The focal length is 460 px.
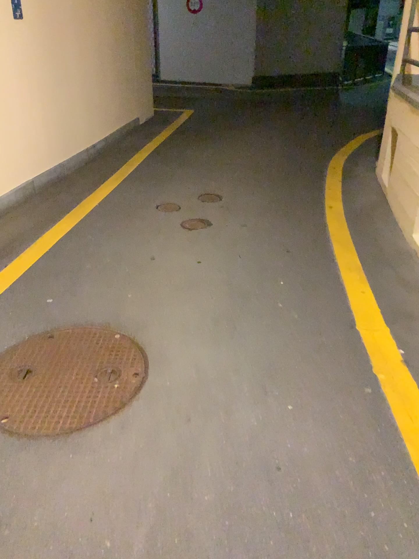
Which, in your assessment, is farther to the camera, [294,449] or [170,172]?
[170,172]

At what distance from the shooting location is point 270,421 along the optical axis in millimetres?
1885

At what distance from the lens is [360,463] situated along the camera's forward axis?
5.58ft

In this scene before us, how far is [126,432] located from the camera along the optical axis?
1839 millimetres

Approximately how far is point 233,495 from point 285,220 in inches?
102

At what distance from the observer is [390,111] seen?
4176mm

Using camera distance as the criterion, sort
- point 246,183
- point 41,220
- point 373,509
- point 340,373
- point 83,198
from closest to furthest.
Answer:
point 373,509, point 340,373, point 41,220, point 83,198, point 246,183

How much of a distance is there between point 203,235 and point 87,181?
1.76m

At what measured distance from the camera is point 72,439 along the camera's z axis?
1812 millimetres

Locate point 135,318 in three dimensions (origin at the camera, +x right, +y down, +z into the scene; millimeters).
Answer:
(-407, 252, 2570)

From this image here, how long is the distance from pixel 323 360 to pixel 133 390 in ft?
2.98

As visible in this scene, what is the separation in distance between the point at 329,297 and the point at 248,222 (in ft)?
4.10

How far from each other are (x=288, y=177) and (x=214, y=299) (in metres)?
2.49

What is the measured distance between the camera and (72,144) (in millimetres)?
4980

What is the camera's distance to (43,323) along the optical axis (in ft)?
8.30

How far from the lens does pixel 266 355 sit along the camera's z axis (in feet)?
7.43

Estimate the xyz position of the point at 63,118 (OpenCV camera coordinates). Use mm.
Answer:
(-1492, -1595, 4758)

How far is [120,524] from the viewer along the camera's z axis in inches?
58.6

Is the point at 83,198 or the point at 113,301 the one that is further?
the point at 83,198

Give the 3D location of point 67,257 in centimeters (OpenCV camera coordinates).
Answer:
(-98, -11, 324)

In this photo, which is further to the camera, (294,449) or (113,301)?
(113,301)

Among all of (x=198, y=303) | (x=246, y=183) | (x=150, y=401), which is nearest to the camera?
(x=150, y=401)

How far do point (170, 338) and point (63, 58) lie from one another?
3.62 m
